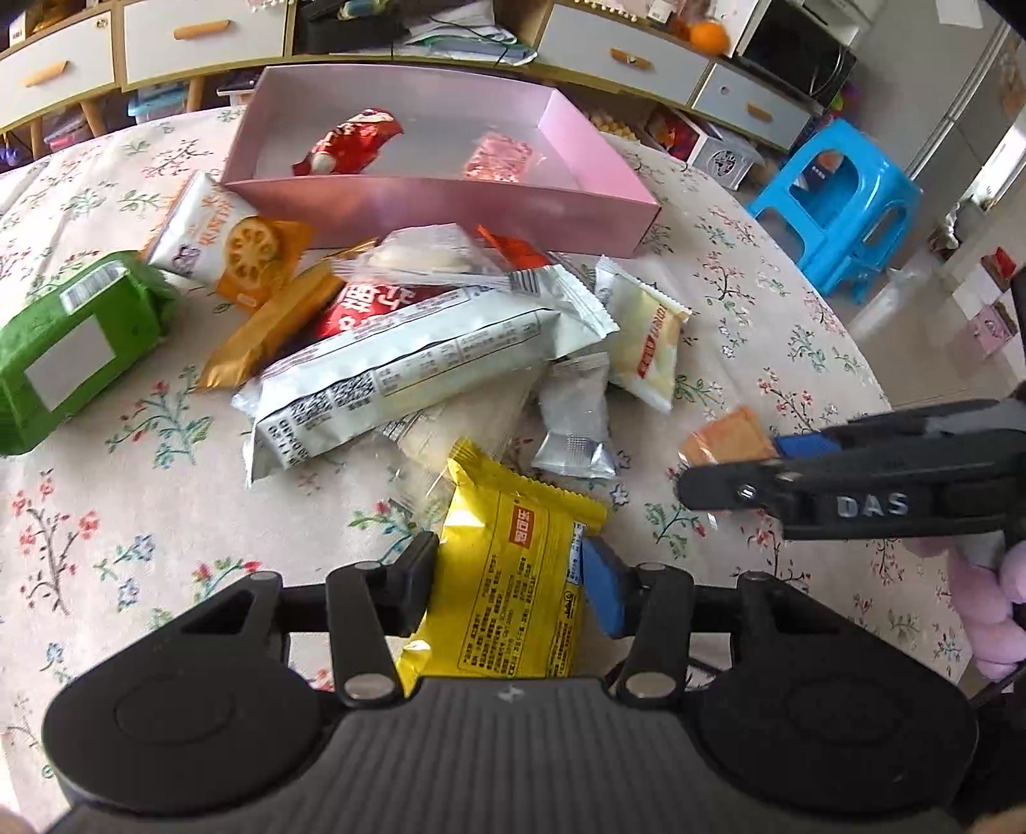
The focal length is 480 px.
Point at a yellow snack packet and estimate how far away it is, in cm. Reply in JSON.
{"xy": [513, 596], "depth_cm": 13.5}
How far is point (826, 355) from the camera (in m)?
0.314
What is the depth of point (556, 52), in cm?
81.6
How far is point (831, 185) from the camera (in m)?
1.128
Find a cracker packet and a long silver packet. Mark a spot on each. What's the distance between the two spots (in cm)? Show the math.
Cracker packet: at (731, 442), depth: about 18.3 cm
Long silver packet: at (410, 379), depth: about 15.2 cm
Gap in the image plane: about 12.6 cm
Depth gap = 18.3 - 15.2 = 3.1 cm
Total distance = sqrt(gap in the image plane^2 + depth gap^2) = sqrt(12.6^2 + 3.1^2) = 13.0 cm
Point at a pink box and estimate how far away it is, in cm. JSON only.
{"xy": [448, 205], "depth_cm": 22.2}
